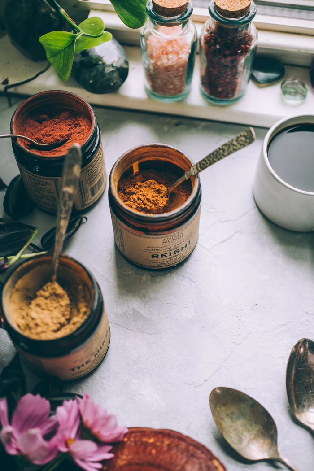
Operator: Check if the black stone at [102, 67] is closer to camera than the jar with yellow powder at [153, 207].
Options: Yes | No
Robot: No
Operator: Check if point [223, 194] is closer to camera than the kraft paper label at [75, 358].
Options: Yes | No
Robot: No
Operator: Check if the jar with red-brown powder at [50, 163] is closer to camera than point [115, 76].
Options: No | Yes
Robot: Yes
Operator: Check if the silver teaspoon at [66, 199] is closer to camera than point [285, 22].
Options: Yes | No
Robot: Yes
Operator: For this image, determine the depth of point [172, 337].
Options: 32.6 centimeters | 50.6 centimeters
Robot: 50.6 centimeters
